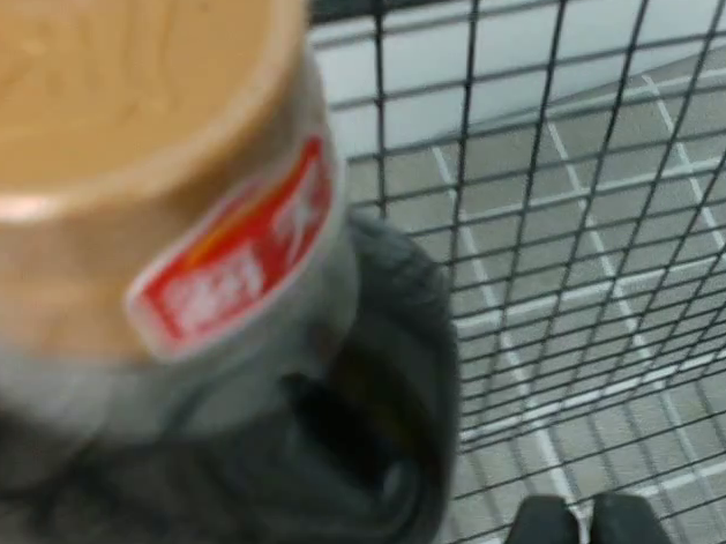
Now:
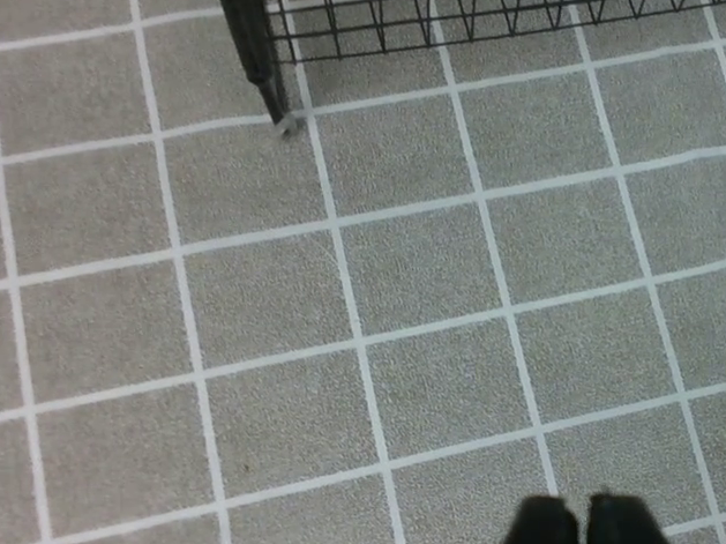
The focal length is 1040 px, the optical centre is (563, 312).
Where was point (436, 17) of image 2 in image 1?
out of view
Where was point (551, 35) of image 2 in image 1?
out of view
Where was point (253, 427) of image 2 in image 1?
out of view
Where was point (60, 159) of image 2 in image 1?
out of view
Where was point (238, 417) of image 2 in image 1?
out of view
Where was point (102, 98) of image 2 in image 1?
out of view
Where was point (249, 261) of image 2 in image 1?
out of view
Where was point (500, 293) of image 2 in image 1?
out of view
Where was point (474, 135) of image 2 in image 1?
out of view
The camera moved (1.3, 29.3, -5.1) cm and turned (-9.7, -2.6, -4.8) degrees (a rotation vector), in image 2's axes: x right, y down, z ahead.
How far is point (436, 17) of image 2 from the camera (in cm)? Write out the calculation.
Match in image 1: out of view, so can't triangulate
Depth by eye ≈ 35.7 cm
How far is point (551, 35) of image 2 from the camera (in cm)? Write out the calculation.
Match in image 1: out of view, so can't triangulate
Depth by eye ≈ 36.1 cm
